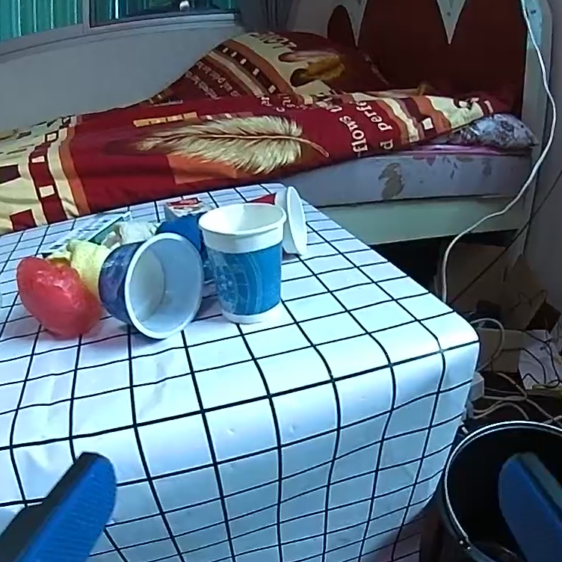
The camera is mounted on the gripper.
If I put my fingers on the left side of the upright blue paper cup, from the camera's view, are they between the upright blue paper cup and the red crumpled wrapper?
yes

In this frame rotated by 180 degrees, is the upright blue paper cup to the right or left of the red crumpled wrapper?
left

